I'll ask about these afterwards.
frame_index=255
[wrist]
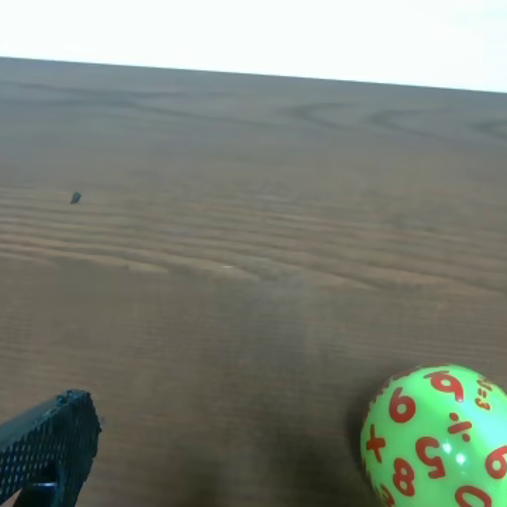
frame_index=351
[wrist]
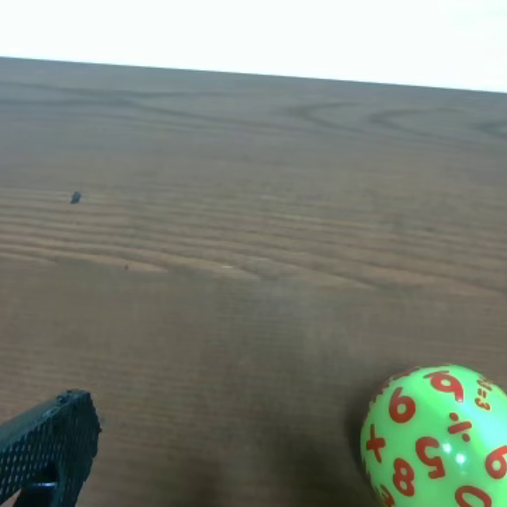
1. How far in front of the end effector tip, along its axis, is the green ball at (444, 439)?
Projected onto the approach axis, the distance from the fingertips to the green ball at (444, 439) comes to 0.042 m.
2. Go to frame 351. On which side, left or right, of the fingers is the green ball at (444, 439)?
Compared with the jaws, the green ball at (444, 439) is off to the right.
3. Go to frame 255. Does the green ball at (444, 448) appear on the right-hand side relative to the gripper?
yes
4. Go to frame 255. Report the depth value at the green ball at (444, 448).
The green ball at (444, 448) lies at roughly 0.155 m from the camera.
